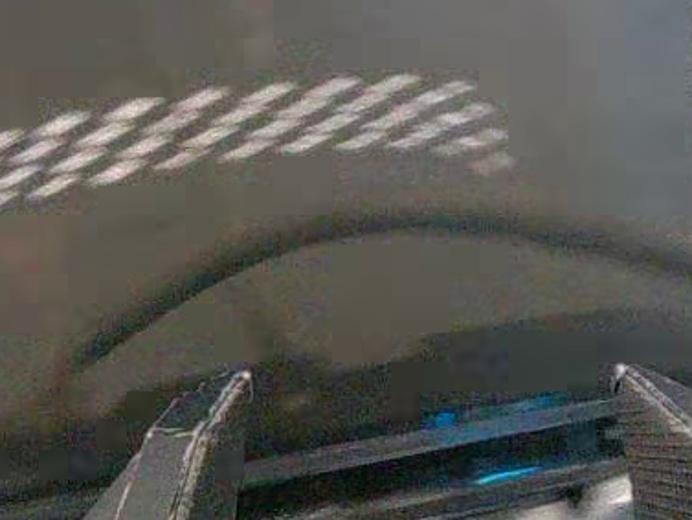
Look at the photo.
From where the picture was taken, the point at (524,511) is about 0.284 m away.
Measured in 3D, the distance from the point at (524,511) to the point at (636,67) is 0.166 m.
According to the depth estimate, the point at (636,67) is 0.252 m from the camera.
